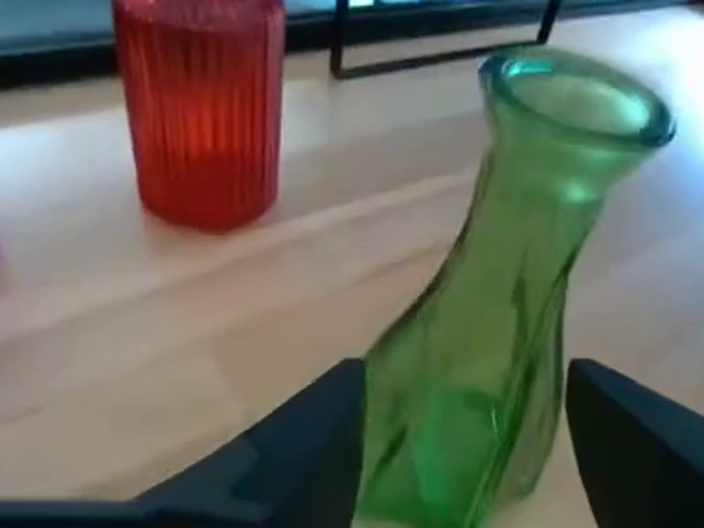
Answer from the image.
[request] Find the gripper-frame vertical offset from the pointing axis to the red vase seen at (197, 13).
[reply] 7.0 cm up
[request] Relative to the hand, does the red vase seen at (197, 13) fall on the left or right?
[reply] Left
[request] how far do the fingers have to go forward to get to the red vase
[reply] About 11.1 cm
